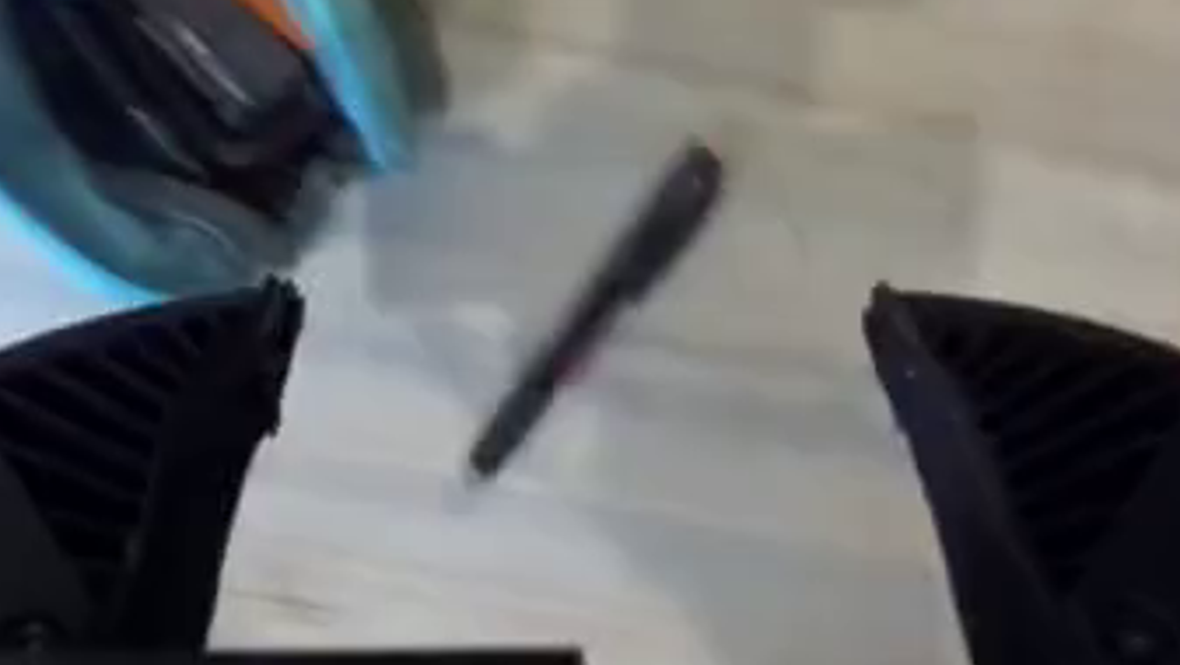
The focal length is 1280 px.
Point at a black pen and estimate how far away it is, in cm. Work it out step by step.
Location: (674, 218)
Opposite edges: (482, 481), (715, 156)
Size in pixels = √((715 - 482)² + (481 - 156)²) = 400 px
Actual size ≈ 13.1 cm
Depth = focal length × actual size / size in pixels = 1280 × 13.1 / 400 = 41.9 cm
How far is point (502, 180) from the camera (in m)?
0.410
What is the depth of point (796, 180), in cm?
41.4
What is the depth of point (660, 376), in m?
0.424
